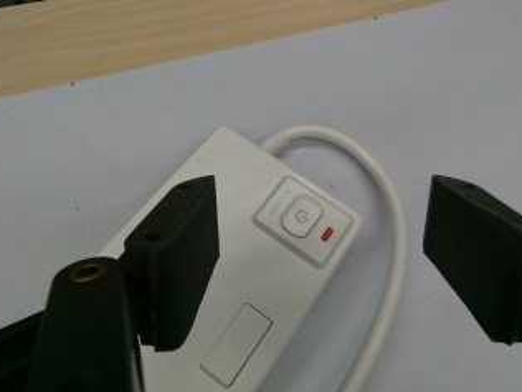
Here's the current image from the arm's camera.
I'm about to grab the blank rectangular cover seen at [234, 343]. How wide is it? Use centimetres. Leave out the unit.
1.3

